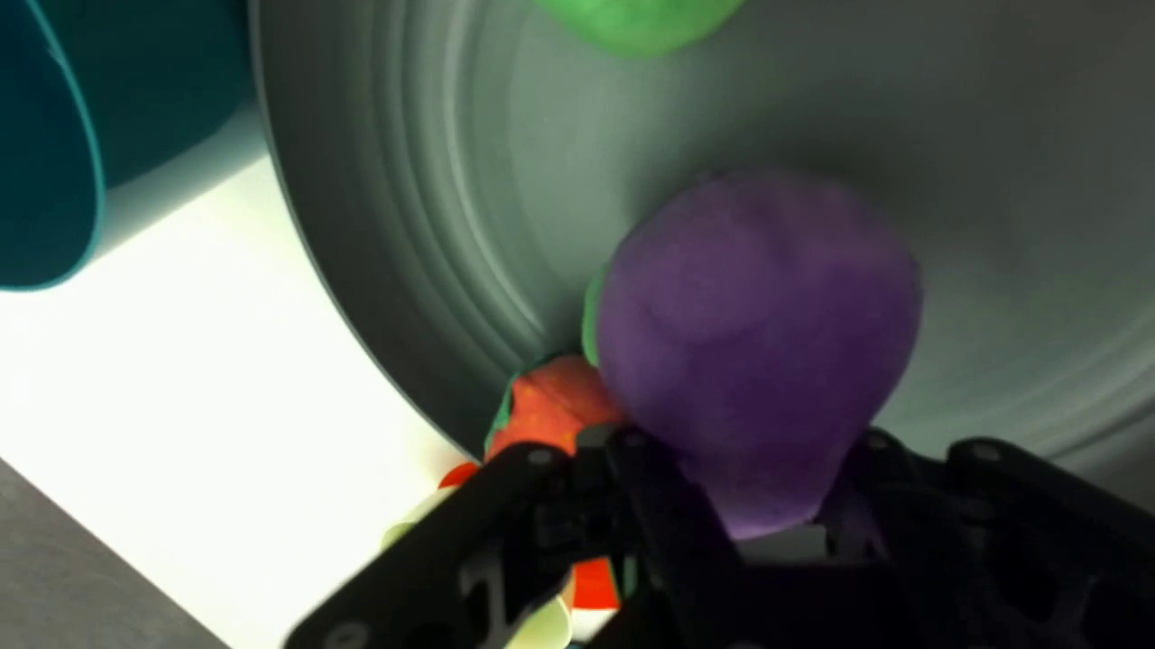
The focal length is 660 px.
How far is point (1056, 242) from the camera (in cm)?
15.6
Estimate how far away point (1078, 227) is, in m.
0.15
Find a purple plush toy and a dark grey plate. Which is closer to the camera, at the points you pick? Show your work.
Purple plush toy: at (758, 297), depth ≈ 11.7 cm
Dark grey plate: at (560, 179), depth ≈ 18.3 cm
Compare the depths: 11.7 < 18.3
Answer: purple plush toy
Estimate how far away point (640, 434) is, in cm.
13.1
